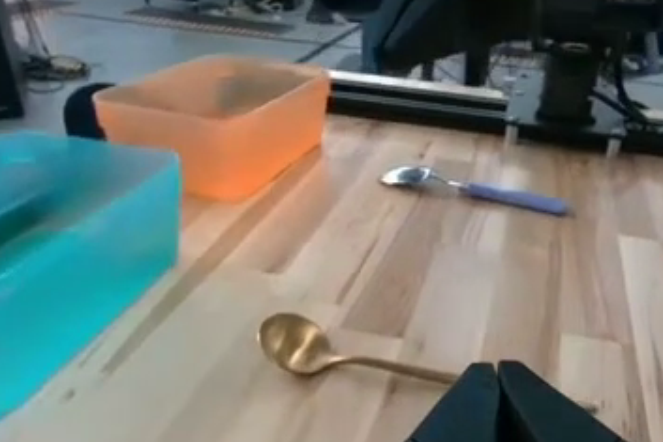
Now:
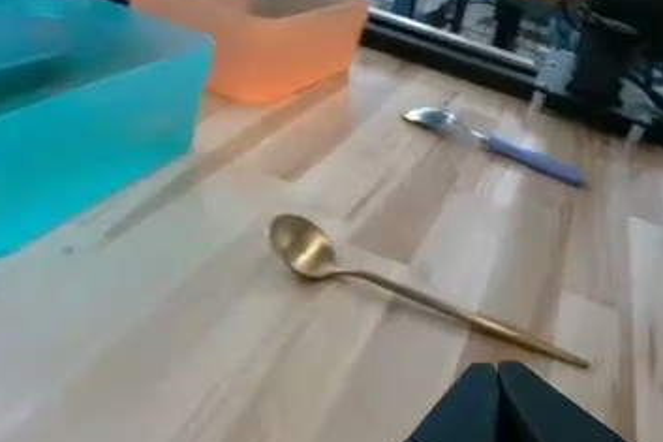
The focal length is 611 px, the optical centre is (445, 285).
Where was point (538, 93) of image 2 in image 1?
[510, 126]
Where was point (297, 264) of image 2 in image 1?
[292, 362]
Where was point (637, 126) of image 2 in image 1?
[614, 140]
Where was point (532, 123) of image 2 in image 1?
[509, 157]
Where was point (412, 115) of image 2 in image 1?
[389, 178]
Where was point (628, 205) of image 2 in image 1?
[616, 225]
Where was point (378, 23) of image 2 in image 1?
[343, 89]
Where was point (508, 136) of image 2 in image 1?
[486, 178]
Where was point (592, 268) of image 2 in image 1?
[588, 301]
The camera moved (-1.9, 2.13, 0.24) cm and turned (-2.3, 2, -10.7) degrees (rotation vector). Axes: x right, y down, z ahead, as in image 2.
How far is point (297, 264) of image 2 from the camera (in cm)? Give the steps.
Match in image 1: (292, 362)
Lens distortion: small
Corrected for the turn = (292, 362) rotated by (2.3, -2, 10.7) degrees = (260, 306)
Shift in y = 306 - 264 = 42 px
Pixels from centre = 306 - 285 = 21 px
Depth = (focal length * move down - pixels from centre * move ahead) / shift = (611 * 2.13 - 21 * 0.24) / 42 = (1301.43 - 5.04) / 42 = 1296.39 / 42 = 30.9 cm
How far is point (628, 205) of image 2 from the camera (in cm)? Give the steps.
Match in image 1: (616, 225)
Lens distortion: small
Corrected for the turn = (616, 225) rotated by (2.3, -2, 10.7) degrees = (604, 232)
Shift in y = 232 - 205 = 27 px
Pixels from centre = 232 - 285 = -53 px
Depth = (focal length * move down - pixels from centre * move ahead) / shift = (611 * 2.13 - (-53) * 0.24) / 27 = (1301.43 - (-12.72)) / 27 = 1314.15 / 27 = 48.7 cm
